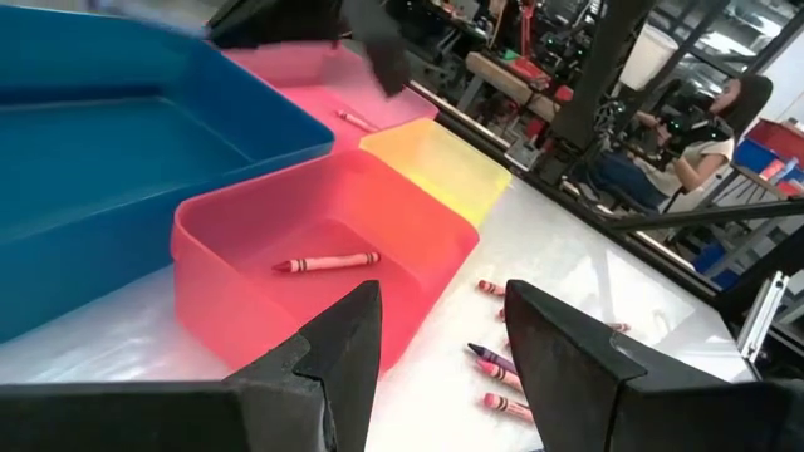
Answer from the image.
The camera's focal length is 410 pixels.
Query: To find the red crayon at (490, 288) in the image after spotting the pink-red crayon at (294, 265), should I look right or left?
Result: right
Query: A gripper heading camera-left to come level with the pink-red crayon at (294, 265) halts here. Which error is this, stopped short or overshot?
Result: stopped short
